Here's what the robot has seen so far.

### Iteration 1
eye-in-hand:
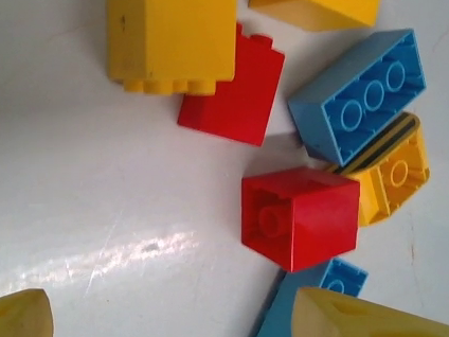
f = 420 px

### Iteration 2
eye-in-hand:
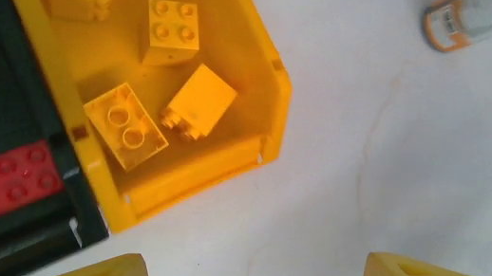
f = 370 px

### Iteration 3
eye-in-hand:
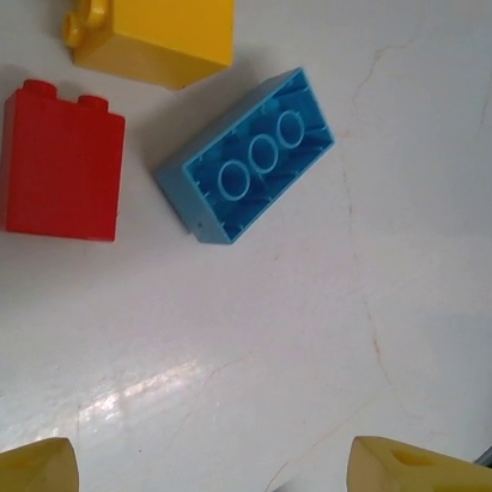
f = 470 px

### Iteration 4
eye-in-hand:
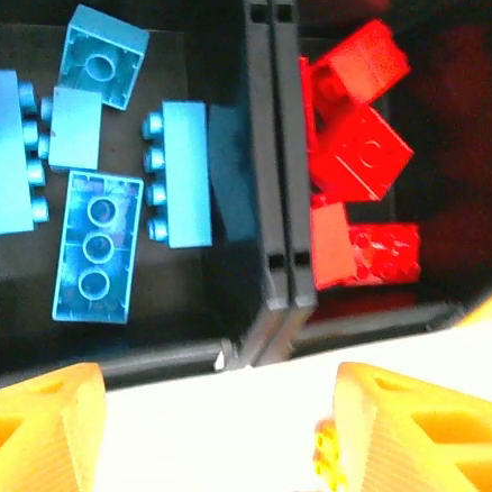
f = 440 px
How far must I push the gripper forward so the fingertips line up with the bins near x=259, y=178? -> 79 millimeters
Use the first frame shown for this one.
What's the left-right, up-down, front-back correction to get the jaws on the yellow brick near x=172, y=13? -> 0 millimeters to the right / 57 millimeters up / 57 millimeters forward
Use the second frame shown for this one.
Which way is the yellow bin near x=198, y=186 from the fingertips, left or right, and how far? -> 35 millimeters to the left
